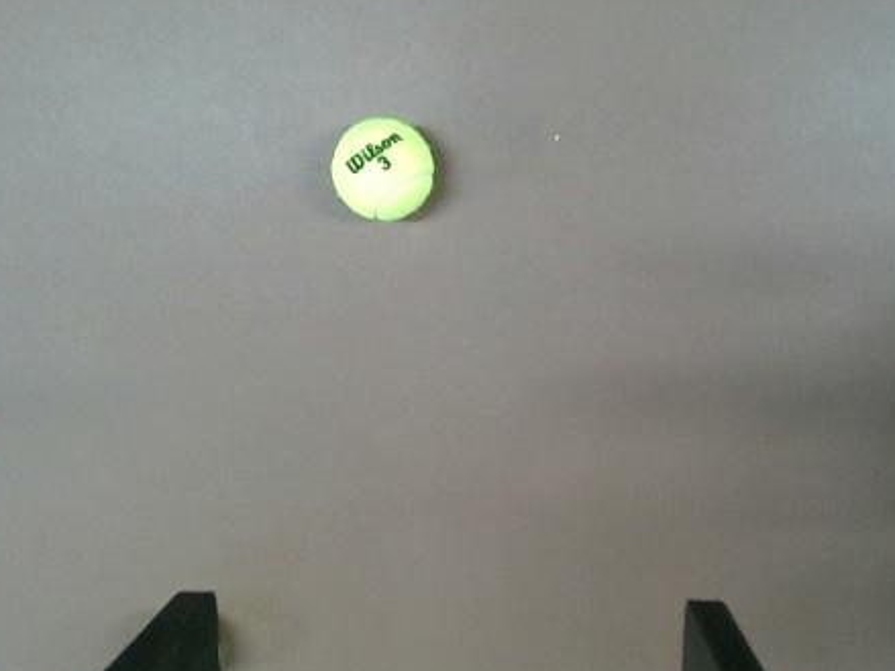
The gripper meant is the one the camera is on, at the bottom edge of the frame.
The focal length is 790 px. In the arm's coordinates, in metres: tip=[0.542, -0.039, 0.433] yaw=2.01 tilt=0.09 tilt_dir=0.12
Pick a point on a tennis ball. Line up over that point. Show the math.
Tennis ball: at (384, 168)
Where the gripper would land: (504, 327)
Error right in the picture ≈ -0.074 m
Error up in the picture ≈ 0.117 m
Picture right, in the arm's axes = (cos(yaw), sin(yaw)) = (cos(2.01), sin(2.01)) = (-0.425, 0.905)
Picture up, in the arm's axes = (-sin(yaw), cos(yaw)) = (-0.905, -0.425)
Move = error right × picture right + error up × picture up = -0.074 × (-0.425, 0.905) + 0.117 × (-0.905, -0.425) = (-0.074, -0.117) m
Goal = tip + move = (0.542, -0.039) + (-0.074, -0.117) = (0.468, -0.156) m
Length of the move = √((-0.074)² + (-0.117)²) = 0.138 m
Lined up before the move (within 0.02 m)? 0.138 ≥ 0.02, so no
